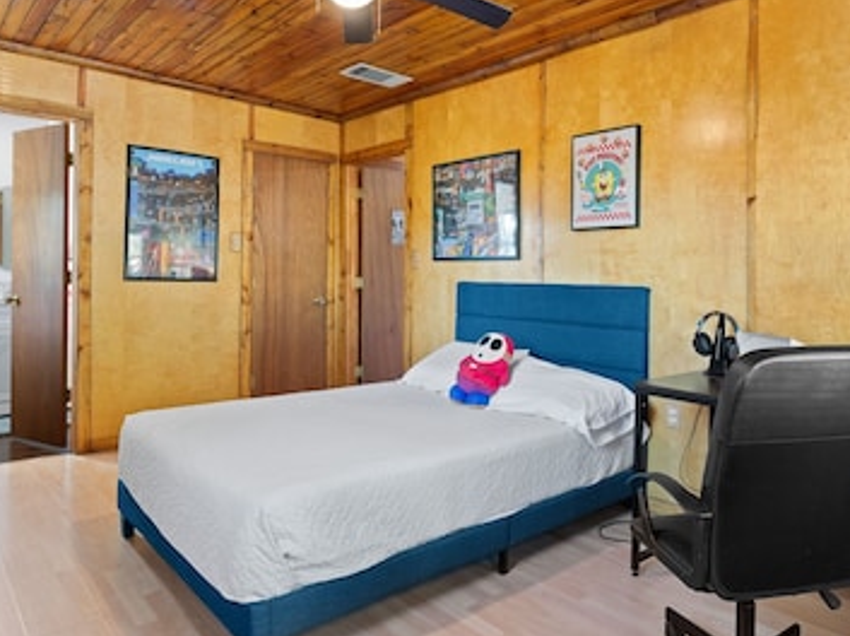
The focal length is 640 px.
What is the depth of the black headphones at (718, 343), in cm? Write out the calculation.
Edges: (715, 310), (715, 377)
True span ≈ 30.4 cm
Span in the image = 377 − 310 = 67 px
Depth = focal length × true span / span in the image = 640 × 30.4 / 67 = 290.4 cm
